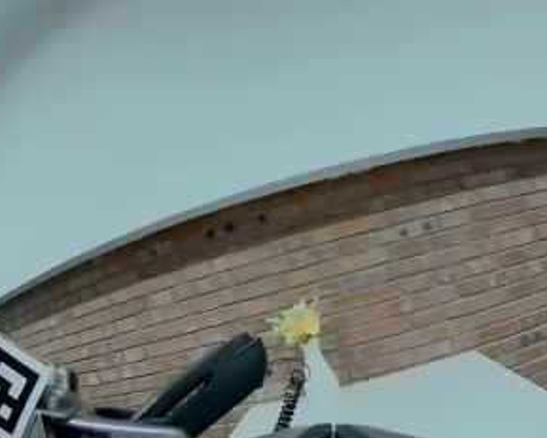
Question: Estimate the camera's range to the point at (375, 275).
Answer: Around 83.2 cm.

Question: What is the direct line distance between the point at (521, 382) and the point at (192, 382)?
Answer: ~69.7 cm

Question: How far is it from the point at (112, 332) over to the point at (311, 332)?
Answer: Roughly 80.8 cm.

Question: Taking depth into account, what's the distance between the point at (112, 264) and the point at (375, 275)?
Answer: Looks like 96.5 cm.

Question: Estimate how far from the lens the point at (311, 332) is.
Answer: Maybe 69.0 cm.

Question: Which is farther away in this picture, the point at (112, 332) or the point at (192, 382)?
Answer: The point at (112, 332) sits farther back.

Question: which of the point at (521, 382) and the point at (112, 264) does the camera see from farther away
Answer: The point at (112, 264) is deeper.

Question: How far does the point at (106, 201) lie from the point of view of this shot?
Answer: Maybe 94.4 cm.

